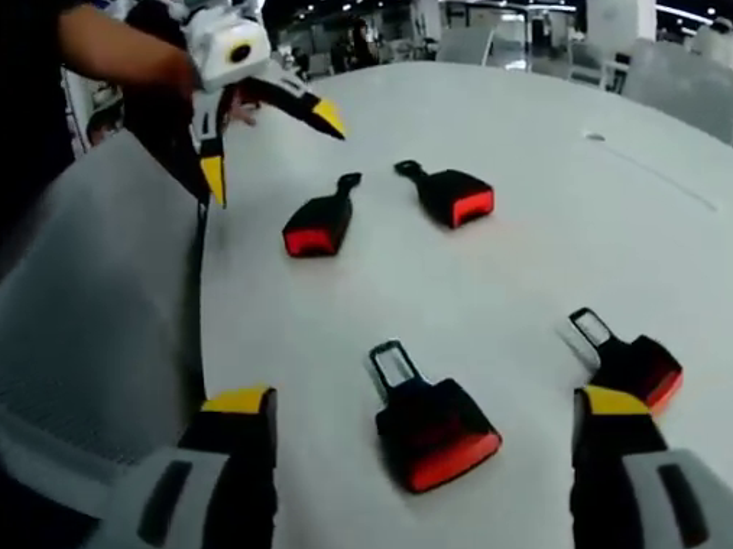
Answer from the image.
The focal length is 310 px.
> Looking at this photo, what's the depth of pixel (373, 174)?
approximately 37.1 centimeters
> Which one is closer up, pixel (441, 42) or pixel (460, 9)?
pixel (441, 42)
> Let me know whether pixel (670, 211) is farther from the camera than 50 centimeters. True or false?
false
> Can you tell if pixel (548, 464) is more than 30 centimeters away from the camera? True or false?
false
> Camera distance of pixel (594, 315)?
approximately 15.2 centimeters
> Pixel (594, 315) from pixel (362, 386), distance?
approximately 15.3 centimeters
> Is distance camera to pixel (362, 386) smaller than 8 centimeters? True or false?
false
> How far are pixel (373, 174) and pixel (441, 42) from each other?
approximately 169.9 centimeters
